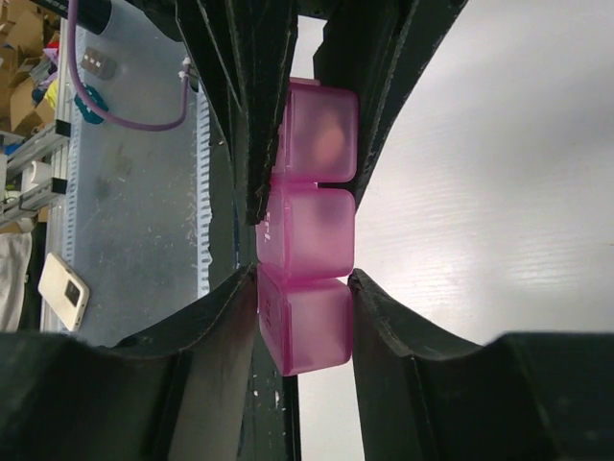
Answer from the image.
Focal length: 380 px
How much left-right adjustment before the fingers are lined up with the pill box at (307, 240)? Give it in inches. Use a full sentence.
The lateral move that lines the hand up with the pill box at (307, 240) is 0.1 inches right.
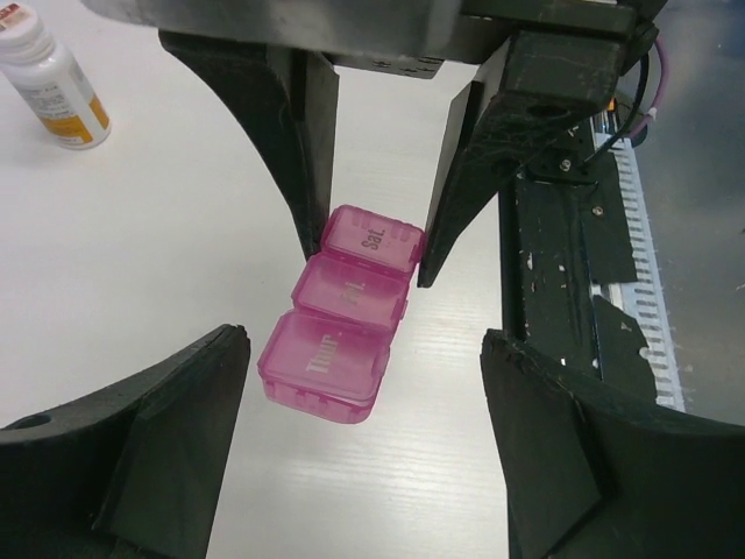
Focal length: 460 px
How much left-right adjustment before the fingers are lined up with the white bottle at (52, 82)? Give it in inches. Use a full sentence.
The lateral move that lines the hand up with the white bottle at (52, 82) is 9.4 inches left.
